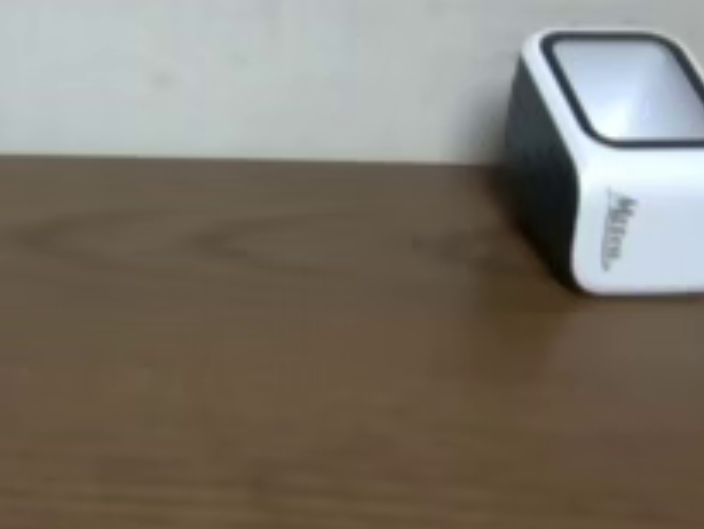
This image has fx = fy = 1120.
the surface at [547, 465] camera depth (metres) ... 0.416
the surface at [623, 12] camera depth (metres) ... 0.623
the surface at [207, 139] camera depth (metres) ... 0.605
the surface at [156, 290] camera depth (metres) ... 0.489
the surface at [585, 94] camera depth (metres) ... 0.538
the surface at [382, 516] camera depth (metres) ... 0.377
